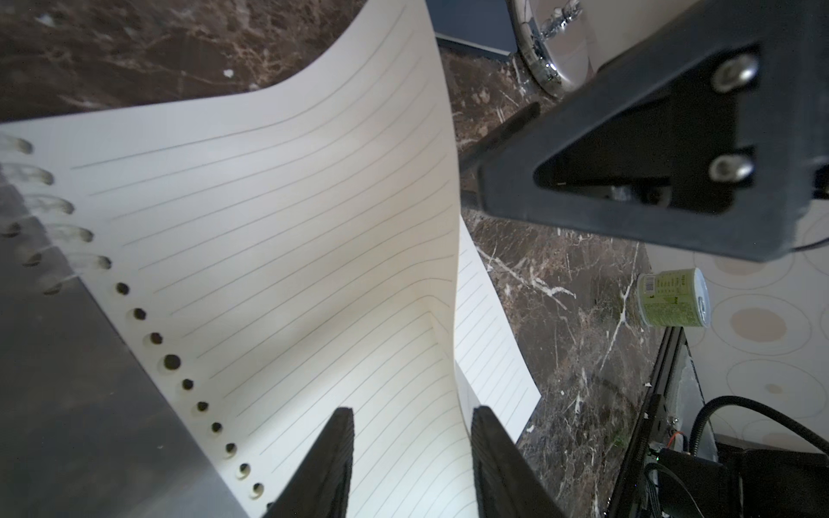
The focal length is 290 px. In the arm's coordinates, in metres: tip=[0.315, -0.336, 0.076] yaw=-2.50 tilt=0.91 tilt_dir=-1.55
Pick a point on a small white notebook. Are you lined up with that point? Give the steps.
Small white notebook: pixel (251, 222)
Going straight down, the gripper lands at: (336, 391)
Gap right in the image ≈ -0.046 m
Gap up in the image ≈ 0.073 m
Image right, in the arm's axes = (cos(yaw), sin(yaw)) = (cos(-2.50), sin(-2.50)) = (-0.801, -0.598)
Image up, in the arm's axes = (-sin(yaw), cos(yaw)) = (0.598, -0.801)
Move = gap right · image right + gap up · image up = -0.046 · (-0.801, -0.598) + 0.073 · (0.598, -0.801) = (0.081, -0.031) m
New position = tip + move = (0.315, -0.336) + (0.081, -0.031) = (0.396, -0.367) m
Distance to move = √(0.081² + (-0.031)²) = 0.087 m
Lined up (within 0.02 m)? 0.087 ≥ 0.02, so no
